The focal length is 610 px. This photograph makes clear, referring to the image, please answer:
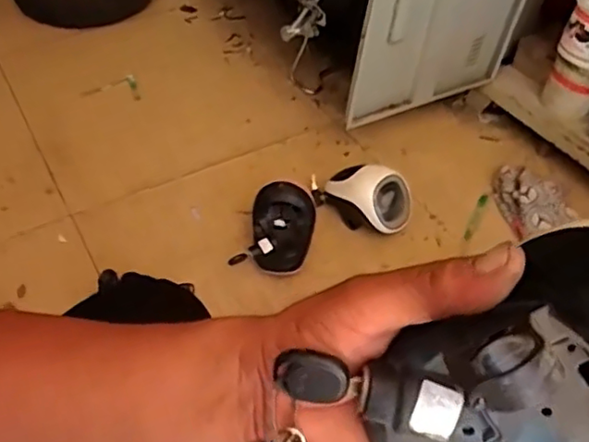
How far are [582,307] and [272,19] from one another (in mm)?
1441

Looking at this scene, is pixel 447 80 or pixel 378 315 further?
pixel 447 80

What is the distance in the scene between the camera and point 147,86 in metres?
1.379

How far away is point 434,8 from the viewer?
1104 millimetres

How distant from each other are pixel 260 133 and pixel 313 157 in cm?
14.5

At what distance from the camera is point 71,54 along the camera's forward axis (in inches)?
54.97

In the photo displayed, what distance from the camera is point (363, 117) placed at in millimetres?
1213

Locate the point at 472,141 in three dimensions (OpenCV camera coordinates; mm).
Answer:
(369, -172, 1344)

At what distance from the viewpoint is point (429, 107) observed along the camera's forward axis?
4.395 feet

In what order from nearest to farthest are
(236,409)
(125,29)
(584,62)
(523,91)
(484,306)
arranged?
(484,306)
(236,409)
(584,62)
(523,91)
(125,29)

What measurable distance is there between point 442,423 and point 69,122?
1.253m

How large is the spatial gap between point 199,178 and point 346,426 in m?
0.929

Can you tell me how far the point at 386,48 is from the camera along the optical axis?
1107mm

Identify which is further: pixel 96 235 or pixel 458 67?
pixel 458 67

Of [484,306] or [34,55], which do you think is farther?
[34,55]

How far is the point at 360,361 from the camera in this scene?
10.84 inches

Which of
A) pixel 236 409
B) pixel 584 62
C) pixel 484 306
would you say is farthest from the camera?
pixel 584 62

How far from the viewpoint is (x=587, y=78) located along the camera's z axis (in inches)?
47.17

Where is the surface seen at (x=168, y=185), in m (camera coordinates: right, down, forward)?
(-0.245, -0.070, 1.153)

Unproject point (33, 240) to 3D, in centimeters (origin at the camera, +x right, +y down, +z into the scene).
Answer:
(-46.9, 3.6, 104.5)

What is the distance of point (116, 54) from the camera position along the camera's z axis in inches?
55.68

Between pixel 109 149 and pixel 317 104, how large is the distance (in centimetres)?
48.1

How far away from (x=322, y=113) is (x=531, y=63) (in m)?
0.430
